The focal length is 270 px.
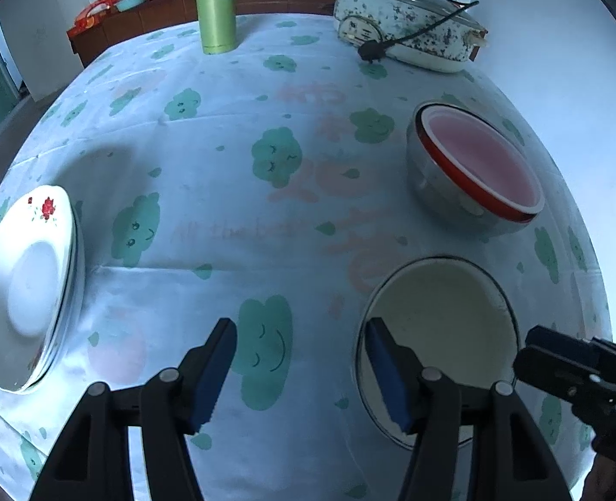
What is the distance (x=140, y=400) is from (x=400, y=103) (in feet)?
1.147

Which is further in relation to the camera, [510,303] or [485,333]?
[510,303]

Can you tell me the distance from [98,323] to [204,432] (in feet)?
0.354

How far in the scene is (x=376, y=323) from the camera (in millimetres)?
109

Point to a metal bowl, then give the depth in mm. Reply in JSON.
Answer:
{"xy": [432, 182], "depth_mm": 156}

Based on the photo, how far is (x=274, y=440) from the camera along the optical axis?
12.4 centimetres

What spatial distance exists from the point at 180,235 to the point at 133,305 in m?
0.062

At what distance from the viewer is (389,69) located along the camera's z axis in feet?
1.045

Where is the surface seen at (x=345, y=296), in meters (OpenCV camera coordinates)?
(0.024, 0.029, 0.166)

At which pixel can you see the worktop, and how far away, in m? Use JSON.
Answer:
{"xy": [221, 177], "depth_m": 0.200}

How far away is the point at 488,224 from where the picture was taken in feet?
0.473

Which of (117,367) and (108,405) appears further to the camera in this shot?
(117,367)

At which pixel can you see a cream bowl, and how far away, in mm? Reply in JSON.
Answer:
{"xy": [441, 328], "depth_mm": 134}

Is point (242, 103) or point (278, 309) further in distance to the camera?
point (242, 103)

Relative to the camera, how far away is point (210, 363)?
8.3 centimetres

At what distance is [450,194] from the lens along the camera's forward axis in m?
0.148

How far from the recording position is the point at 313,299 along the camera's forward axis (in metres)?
0.163

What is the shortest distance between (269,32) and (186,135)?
327 mm

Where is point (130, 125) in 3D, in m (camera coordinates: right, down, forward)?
(-0.205, -0.148, 0.230)

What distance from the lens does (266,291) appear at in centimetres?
16.3
